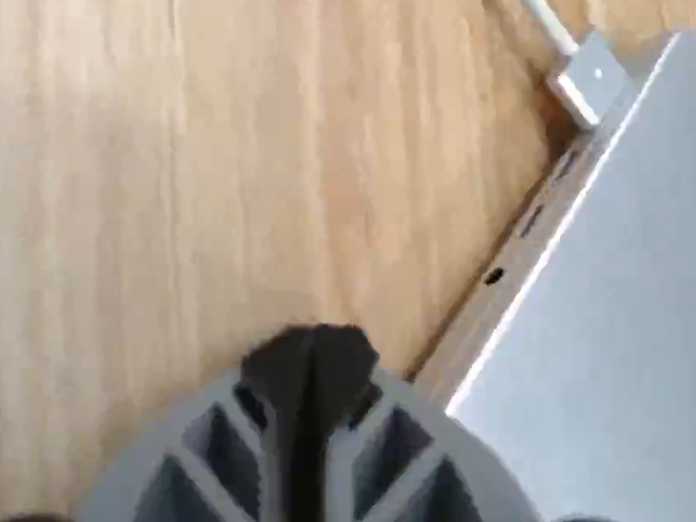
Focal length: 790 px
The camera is 10.6 cm above the table.
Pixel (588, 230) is 1.9 cm above the table.
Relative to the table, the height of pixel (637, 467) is 2.2 cm.
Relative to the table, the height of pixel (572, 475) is 2.0 cm.
